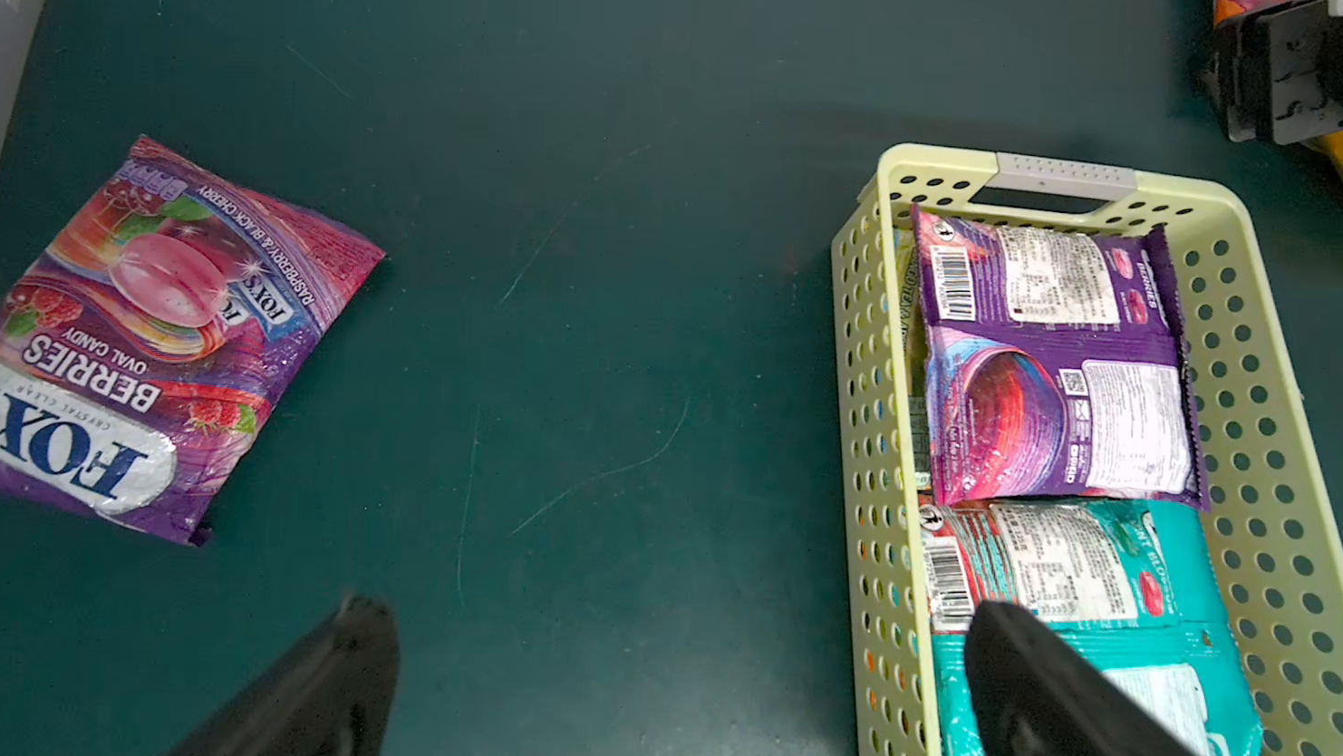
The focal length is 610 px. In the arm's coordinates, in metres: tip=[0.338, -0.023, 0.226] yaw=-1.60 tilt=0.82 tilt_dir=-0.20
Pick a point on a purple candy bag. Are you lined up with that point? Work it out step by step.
Purple candy bag: at (108, 390)
Spot straight below the gripper: (603, 559)
Offset right in the image ≈ -0.211 m
Offset up in the image ≈ 0.067 m
Image right, in the arm's axes = (cos(yaw), sin(yaw)) = (cos(-1.60), sin(-1.60)) = (-0.029, -1.000)
Image up, in the arm's axes = (-sin(yaw), cos(yaw)) = (1.000, -0.029)
Move = offset right × image right + offset up × image up = -0.211 × (-0.029, -1.000) + 0.067 × (1.000, -0.029) = (0.073, 0.209) m
Target = tip + move = (0.338, -0.023) + (0.073, 0.209) = (0.411, 0.186) m
Length of the move = √(0.073² + 0.209²) = 0.221 m
Lined up (within 0.02 m)? 0.221 ≥ 0.02, so no
